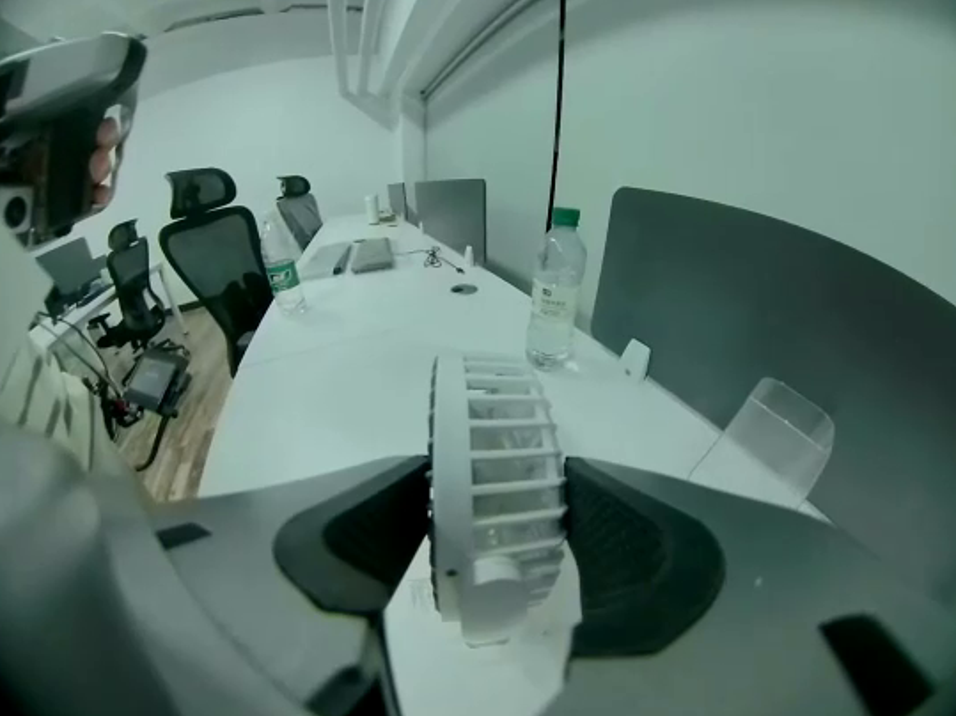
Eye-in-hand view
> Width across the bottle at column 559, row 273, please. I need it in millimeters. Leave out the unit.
55
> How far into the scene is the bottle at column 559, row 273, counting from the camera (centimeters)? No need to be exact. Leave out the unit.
31
